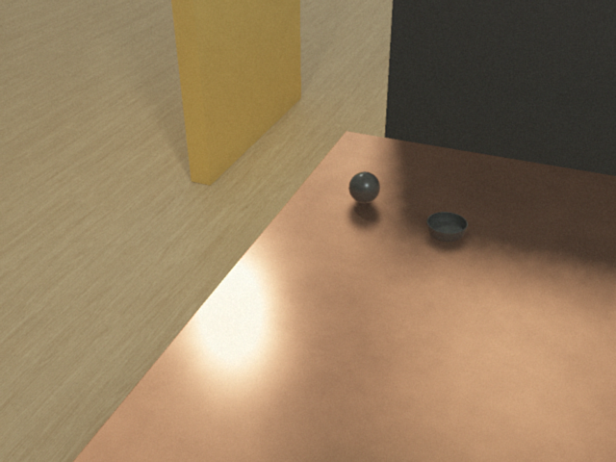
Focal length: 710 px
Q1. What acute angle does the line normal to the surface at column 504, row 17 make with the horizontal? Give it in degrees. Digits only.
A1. 0

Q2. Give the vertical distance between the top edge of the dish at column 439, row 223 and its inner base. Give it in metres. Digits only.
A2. 0.013

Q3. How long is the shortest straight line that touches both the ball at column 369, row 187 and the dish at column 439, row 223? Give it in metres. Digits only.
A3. 0.080

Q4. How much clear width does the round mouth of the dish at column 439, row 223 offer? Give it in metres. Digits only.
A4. 0.048

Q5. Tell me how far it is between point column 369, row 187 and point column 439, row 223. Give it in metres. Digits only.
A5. 0.103

